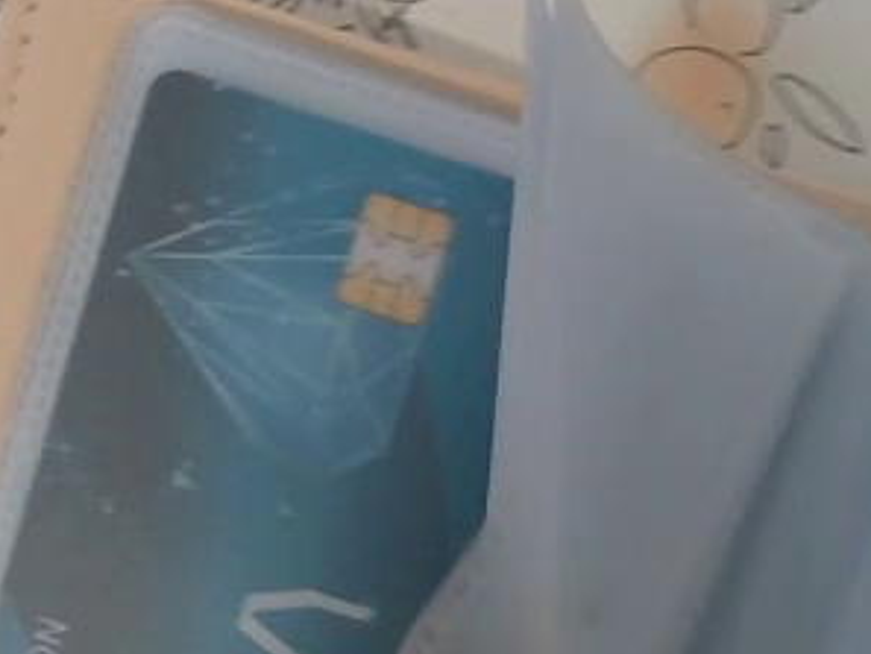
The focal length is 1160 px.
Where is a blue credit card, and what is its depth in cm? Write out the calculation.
Location: (265, 467)
Opposite edges: (40, 463), (439, 584)
Apparent size = √((439 - 40)² + (584 - 463)²) = 417 px
True size ≈ 4.3 cm
Distance from the camera = focal length × true size / apparent size = 1160 × 4.3 / 417 = 12.0 cm
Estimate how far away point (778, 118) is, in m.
0.118
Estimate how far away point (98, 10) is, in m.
0.118
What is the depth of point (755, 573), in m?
0.114
